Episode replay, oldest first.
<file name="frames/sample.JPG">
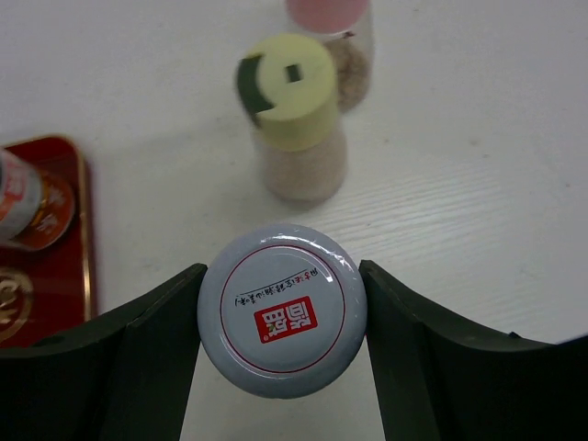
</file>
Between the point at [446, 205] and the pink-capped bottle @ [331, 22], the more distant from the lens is the point at [446, 205].
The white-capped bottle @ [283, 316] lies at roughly 119 millimetres from the camera.
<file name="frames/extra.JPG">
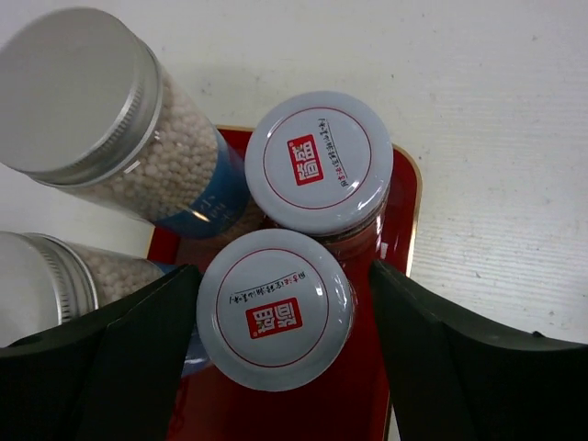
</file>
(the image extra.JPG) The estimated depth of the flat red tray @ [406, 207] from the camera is 221 millimetres.
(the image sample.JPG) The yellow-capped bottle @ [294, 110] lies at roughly 161 millimetres from the camera.
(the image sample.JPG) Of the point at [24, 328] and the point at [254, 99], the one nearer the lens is the point at [254, 99].
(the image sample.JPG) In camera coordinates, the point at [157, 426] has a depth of 94 millimetres.
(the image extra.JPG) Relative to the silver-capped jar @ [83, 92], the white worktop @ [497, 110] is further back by 128 millimetres.
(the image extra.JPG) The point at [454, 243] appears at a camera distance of 223 millimetres.
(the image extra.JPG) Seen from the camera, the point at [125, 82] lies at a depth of 106 millimetres.
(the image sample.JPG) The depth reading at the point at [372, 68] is 281 millimetres.
